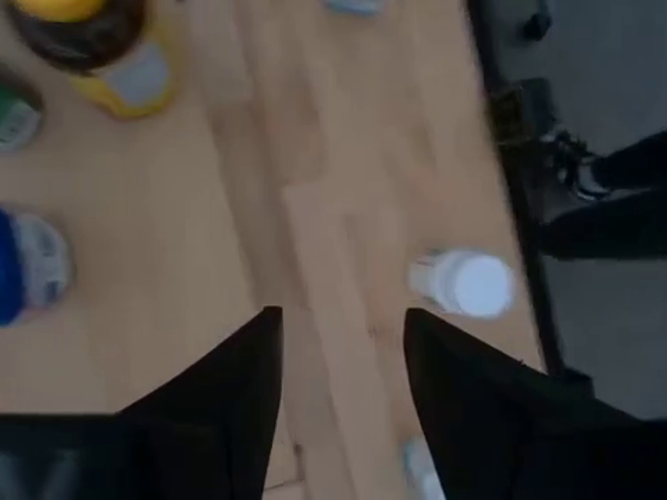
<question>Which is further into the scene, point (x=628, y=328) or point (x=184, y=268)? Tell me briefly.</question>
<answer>Probably point (x=628, y=328).</answer>
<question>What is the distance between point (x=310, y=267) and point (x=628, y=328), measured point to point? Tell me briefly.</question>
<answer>48.2 inches or so.</answer>
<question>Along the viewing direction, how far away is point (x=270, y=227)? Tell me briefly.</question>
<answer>It's about 15.0 inches away.</answer>
